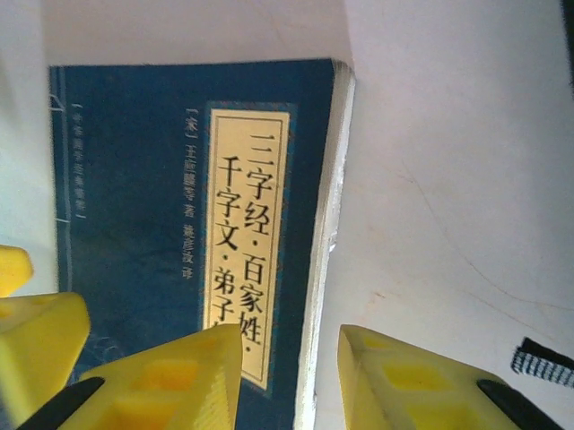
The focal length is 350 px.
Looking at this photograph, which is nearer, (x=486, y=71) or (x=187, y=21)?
(x=486, y=71)

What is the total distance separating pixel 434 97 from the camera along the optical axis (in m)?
0.101

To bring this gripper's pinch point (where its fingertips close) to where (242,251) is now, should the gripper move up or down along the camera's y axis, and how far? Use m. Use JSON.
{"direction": "up", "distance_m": 0.022}

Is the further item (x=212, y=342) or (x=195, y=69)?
(x=195, y=69)

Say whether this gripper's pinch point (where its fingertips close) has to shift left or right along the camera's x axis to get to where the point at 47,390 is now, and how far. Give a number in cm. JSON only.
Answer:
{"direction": "left", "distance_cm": 6.6}

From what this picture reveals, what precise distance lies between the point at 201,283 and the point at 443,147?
0.093 m

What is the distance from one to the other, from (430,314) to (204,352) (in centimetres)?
7.3

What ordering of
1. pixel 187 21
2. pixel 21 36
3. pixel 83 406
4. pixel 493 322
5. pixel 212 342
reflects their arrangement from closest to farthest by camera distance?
pixel 83 406, pixel 212 342, pixel 493 322, pixel 187 21, pixel 21 36

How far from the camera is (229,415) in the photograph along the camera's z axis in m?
0.077

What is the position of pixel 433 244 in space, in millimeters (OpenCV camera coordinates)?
(45, 9, 107)

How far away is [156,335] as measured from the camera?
145mm

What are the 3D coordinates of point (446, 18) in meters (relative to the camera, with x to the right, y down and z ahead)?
(0.045, -0.055, 0.097)

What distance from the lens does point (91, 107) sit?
141 millimetres

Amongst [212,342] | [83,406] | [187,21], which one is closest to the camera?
[83,406]

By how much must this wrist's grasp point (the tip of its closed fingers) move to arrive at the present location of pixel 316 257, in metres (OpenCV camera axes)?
(0.008, -0.021, 0.010)

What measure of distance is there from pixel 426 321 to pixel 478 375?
0.154 ft

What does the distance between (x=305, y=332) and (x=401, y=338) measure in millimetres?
32

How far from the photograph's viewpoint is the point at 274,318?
11.5 centimetres

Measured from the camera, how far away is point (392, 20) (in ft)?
0.334

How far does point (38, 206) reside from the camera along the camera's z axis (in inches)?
6.77

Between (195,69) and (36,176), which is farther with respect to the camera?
(36,176)

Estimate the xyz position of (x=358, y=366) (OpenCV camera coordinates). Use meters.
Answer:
(0.015, 0.030, 0.070)

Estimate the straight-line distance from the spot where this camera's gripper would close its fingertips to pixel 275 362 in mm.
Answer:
30

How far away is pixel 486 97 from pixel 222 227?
0.089 meters

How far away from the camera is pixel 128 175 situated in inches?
5.41

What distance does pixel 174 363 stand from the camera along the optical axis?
0.071 metres

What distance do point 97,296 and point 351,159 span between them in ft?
0.411
